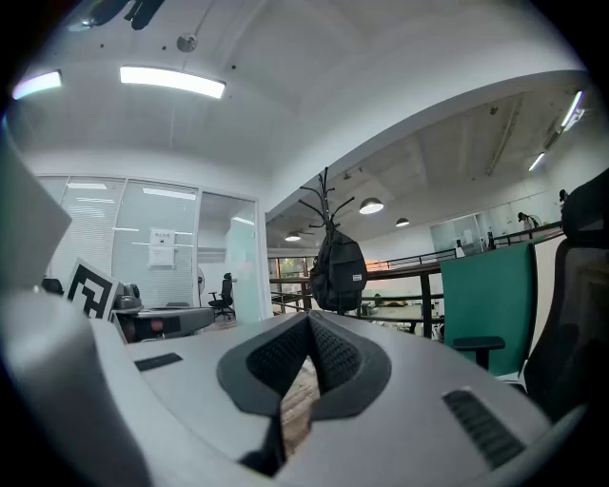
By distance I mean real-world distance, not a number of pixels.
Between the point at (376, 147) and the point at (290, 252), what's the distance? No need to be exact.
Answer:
The distance is about 561 centimeters.
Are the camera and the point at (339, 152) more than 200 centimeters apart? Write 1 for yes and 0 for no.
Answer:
0
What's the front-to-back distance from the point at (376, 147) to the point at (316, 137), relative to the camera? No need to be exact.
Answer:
Approximately 42 centimeters.
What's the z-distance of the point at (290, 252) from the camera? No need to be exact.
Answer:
640 centimeters, roughly.
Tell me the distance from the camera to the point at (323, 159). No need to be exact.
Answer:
The camera is 152 centimeters from the point at (323, 159).
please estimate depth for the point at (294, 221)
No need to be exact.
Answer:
It's 540 centimeters away.
